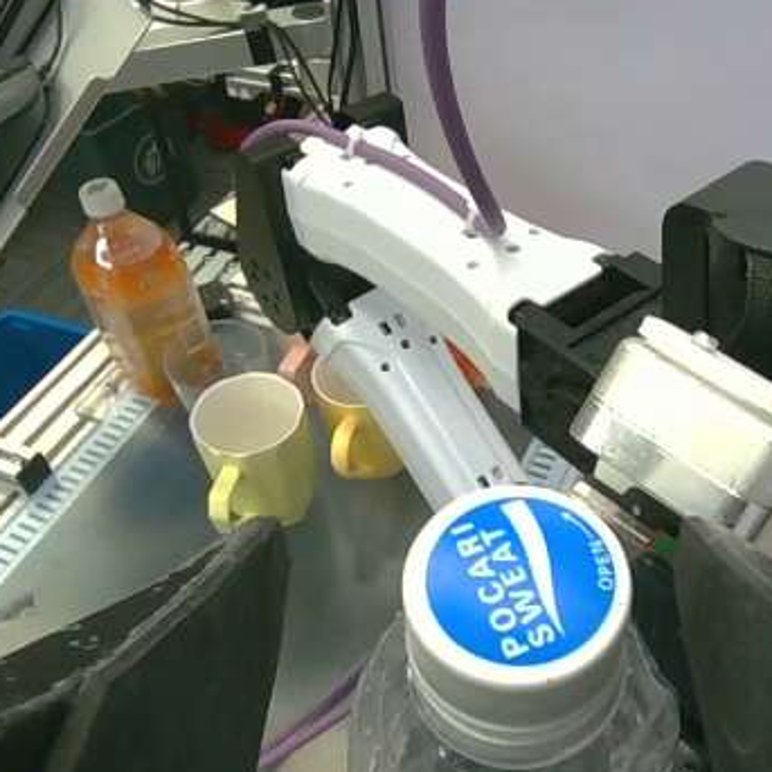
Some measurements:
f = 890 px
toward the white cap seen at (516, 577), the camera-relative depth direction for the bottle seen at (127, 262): closer
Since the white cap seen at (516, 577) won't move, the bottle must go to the right in the image to meet it.
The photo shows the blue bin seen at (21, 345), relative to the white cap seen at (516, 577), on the left.
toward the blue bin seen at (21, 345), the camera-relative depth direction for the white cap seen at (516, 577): farther
